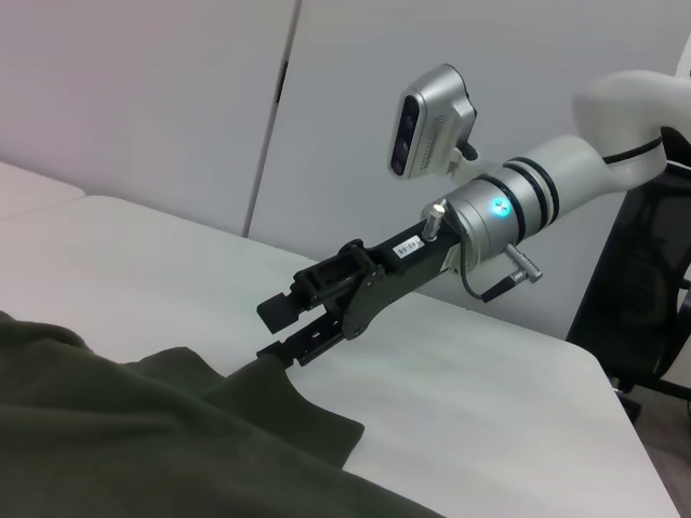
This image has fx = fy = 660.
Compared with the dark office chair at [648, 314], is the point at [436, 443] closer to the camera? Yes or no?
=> yes
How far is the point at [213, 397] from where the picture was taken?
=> around 36.3 centimetres
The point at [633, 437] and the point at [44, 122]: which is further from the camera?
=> the point at [44, 122]
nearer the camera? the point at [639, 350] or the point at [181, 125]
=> the point at [181, 125]
